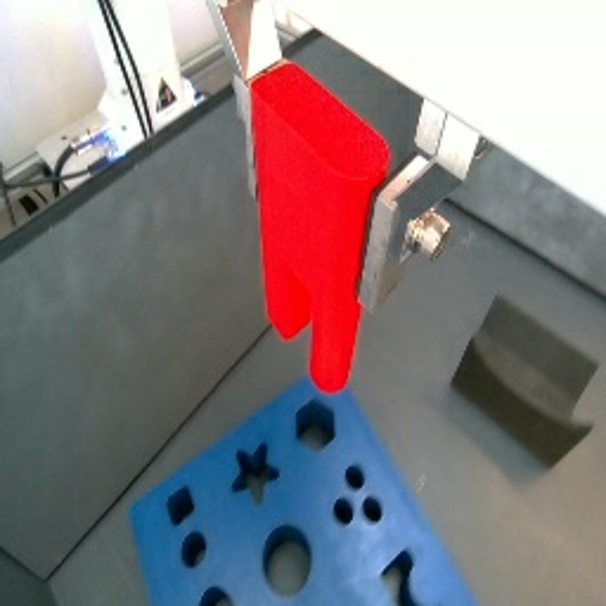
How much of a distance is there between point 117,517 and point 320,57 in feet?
1.683

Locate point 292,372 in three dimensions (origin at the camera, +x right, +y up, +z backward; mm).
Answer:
(-5, -63, -464)

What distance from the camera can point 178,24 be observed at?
88.2 cm

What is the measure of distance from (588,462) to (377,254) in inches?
16.99

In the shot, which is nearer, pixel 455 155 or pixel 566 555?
pixel 455 155

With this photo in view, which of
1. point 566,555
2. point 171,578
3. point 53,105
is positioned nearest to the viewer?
point 171,578

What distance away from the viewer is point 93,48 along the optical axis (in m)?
0.812

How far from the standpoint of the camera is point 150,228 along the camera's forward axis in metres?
0.410

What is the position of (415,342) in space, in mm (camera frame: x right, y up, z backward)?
(155, -36, -480)

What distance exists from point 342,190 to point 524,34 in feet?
0.179

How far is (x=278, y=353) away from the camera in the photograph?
1.568 feet

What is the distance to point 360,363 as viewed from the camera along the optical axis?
467 millimetres

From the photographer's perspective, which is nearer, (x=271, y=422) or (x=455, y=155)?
(x=455, y=155)

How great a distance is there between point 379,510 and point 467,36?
13.12 inches

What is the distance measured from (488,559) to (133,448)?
37.3 centimetres

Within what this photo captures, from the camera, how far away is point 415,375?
45.7 cm

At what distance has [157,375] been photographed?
16.30 inches

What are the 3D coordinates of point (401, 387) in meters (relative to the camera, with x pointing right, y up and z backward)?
(0.128, -0.074, -0.450)

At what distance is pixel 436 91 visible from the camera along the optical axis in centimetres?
7.5

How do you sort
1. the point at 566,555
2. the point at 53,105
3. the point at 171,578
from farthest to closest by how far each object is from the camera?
the point at 53,105 → the point at 566,555 → the point at 171,578

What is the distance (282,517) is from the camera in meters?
0.335

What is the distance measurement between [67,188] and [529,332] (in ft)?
2.370

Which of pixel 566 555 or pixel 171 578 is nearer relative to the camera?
pixel 171 578
